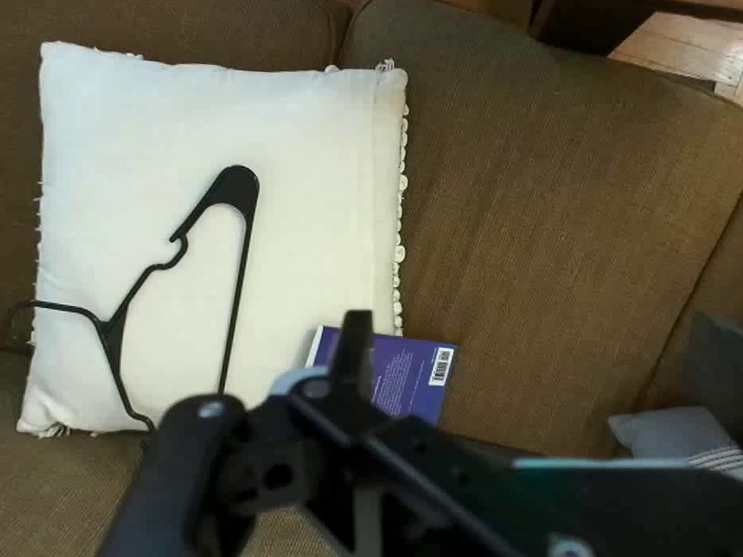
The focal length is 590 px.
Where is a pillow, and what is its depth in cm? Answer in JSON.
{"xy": [318, 198], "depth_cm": 64.8}
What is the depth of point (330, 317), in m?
0.654
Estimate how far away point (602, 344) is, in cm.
77.2
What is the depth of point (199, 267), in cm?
62.7
